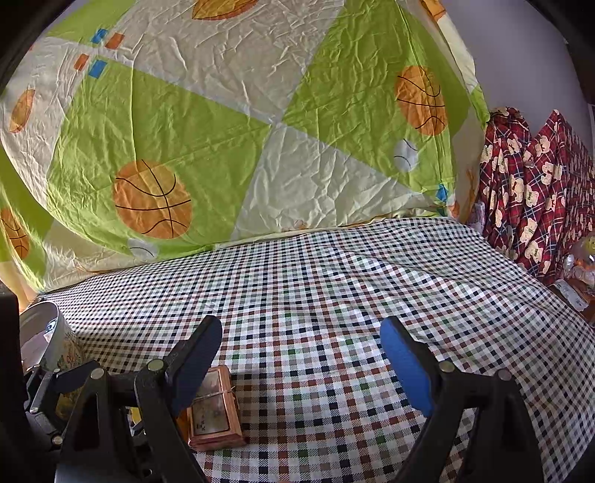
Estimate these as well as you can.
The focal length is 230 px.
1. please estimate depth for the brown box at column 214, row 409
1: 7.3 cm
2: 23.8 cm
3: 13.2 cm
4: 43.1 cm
3: 13.2 cm
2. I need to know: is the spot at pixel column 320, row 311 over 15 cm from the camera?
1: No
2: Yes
2: Yes
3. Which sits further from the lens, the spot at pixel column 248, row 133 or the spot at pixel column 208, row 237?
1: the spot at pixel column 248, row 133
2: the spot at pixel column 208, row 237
2: the spot at pixel column 208, row 237
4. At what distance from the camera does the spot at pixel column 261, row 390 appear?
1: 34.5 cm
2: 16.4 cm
2: 16.4 cm
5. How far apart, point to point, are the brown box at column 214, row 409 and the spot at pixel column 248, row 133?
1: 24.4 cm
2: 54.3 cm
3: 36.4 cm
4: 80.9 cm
3: 36.4 cm
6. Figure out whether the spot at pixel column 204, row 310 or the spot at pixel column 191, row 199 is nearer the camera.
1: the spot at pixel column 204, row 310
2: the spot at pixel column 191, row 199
1: the spot at pixel column 204, row 310
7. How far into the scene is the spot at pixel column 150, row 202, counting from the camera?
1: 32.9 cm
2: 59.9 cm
1: 32.9 cm
